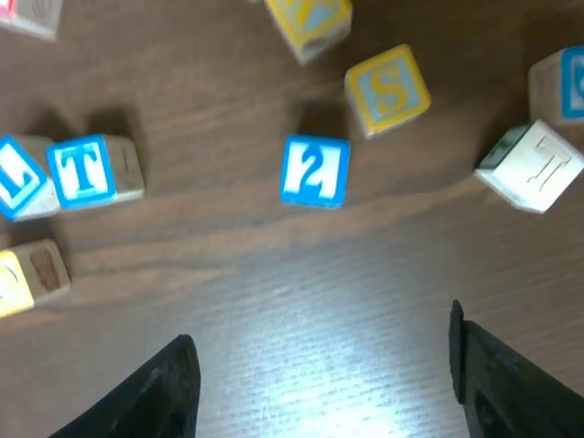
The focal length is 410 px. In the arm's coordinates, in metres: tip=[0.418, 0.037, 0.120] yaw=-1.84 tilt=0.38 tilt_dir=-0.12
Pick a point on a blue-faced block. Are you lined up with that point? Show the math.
Blue-faced block: at (10, 178)
Spot straight below the gripper: (330, 267)
Offset right in the picture ≈ -0.154 m
Offset up in the picture ≈ 0.047 m
Picture right, in the arm's axes = (cos(yaw), sin(yaw)) = (cos(-1.84), sin(-1.84)) = (-0.266, -0.964)
Picture up, in the arm's axes = (-sin(yaw), cos(yaw)) = (0.964, -0.266)
Move = offset right × picture right + offset up × picture up = -0.154 × (-0.266, -0.964) + 0.047 × (0.964, -0.266) = (0.086, 0.136) m
New position = tip + move = (0.418, 0.037) + (0.086, 0.136) = (0.504, 0.173) m
Distance to move = √(0.086² + 0.136²) = 0.161 m
Lined up (within 0.02 m)? 0.161 ≥ 0.02, so no
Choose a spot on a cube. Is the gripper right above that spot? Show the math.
Cube: at (583, 79)
Spot straight below the gripper: (330, 267)
Offset right in the picture ≈ 0.111 m
Offset up in the picture ≈ 0.091 m
Picture right, in the arm's axes = (cos(yaw), sin(yaw)) = (cos(-1.84), sin(-1.84)) = (-0.266, -0.964)
Picture up, in the arm's axes = (-sin(yaw), cos(yaw)) = (0.964, -0.266)
Move = offset right × picture right + offset up × picture up = 0.111 × (-0.266, -0.964) + 0.091 × (0.964, -0.266) = (0.058, -0.131) m
New position = tip + move = (0.418, 0.037) + (0.058, -0.131) = (0.476, -0.094) m
Distance to move = √(0.058² + (-0.131)²) = 0.143 m
Lined up (within 0.02 m)? 0.143 ≥ 0.02, so no
